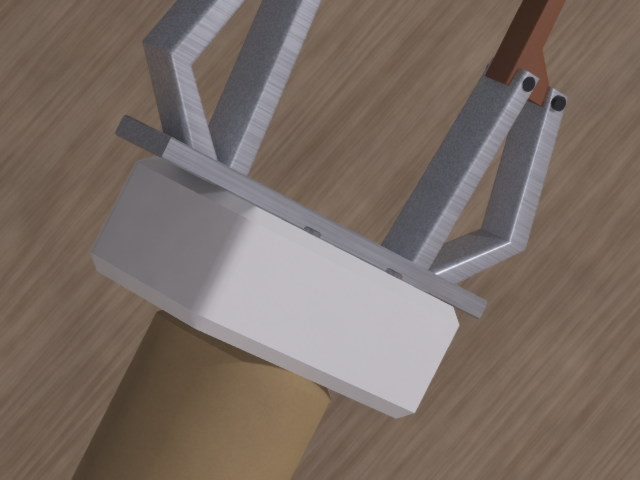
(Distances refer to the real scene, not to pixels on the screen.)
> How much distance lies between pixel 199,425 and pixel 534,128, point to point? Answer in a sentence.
As the crow flies, pixel 199,425 to pixel 534,128 is 13.9cm.
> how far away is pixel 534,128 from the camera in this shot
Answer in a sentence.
In this image, the depth of pixel 534,128 is roughly 70.9cm.
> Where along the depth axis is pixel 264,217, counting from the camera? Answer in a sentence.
Along the camera's viewing axis, pixel 264,217 is 62.8cm out.
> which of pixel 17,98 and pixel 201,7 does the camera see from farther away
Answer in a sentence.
Out of pixel 17,98 and pixel 201,7, the one further from the camera is pixel 17,98.
